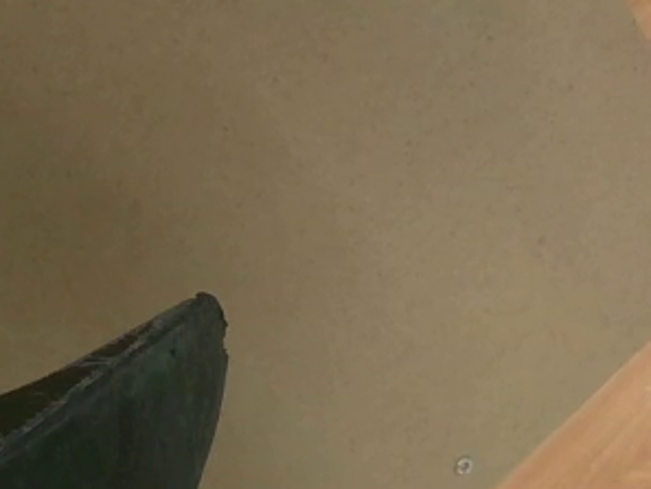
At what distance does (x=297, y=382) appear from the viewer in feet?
0.813

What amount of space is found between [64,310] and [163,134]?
46 millimetres

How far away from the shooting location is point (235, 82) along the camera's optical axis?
22.5 centimetres

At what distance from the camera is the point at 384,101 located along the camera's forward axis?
23.5 cm

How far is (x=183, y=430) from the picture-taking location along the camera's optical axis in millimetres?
136

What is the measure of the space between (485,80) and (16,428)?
0.168 meters

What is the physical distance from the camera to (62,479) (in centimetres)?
10.0

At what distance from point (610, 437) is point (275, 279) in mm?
118

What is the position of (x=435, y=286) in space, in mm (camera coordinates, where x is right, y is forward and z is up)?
(30, 250, -11)

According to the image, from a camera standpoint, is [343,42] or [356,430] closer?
[343,42]

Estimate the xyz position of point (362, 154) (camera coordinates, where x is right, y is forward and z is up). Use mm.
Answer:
(10, 236, 22)

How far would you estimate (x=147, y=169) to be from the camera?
0.742 feet

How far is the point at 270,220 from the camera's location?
9.27 inches

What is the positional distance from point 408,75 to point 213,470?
0.362 feet

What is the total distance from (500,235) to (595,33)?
60 mm

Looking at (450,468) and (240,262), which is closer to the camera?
(240,262)

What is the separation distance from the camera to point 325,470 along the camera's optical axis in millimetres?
256

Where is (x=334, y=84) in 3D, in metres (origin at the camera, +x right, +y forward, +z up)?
(0.003, 0.231, 0.039)

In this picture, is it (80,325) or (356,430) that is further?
(356,430)

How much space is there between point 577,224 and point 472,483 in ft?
0.259

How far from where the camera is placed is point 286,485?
254 mm
